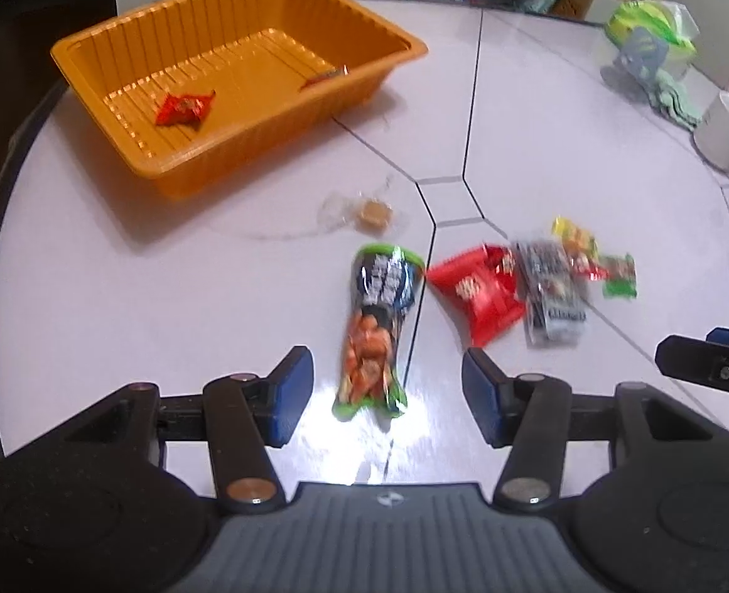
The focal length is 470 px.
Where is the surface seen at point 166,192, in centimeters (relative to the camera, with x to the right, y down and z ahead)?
(-14.5, -7.2, 31.3)

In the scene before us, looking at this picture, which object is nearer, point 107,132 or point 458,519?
point 458,519

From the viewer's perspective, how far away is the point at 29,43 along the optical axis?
58.12 inches

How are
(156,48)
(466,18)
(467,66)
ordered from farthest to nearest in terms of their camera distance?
(466,18) > (467,66) > (156,48)

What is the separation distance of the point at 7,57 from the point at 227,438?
2319 mm

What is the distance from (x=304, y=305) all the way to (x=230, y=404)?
0.212m

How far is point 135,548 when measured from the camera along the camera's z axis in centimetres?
4.9

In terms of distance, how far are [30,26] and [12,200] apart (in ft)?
7.151

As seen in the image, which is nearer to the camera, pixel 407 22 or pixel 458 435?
pixel 458 435

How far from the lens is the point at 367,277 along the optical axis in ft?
0.981

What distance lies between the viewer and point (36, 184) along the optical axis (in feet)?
1.004

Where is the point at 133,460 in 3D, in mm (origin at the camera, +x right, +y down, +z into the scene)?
(-37, 28, 66)

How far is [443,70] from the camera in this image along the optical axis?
47.1cm

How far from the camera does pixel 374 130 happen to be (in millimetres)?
397

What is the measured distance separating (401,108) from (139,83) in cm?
25.8

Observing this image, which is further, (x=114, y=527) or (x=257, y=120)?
(x=257, y=120)

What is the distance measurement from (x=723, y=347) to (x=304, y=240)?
0.871 ft

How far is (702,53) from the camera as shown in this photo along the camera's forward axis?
1.001 meters

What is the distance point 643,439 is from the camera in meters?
0.069

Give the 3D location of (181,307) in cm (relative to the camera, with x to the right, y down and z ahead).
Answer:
(-11.7, 0.9, 28.5)

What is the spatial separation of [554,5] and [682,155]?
0.974 m

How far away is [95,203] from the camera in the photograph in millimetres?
309

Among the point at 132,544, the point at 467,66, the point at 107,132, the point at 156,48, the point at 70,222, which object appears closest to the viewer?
the point at 132,544
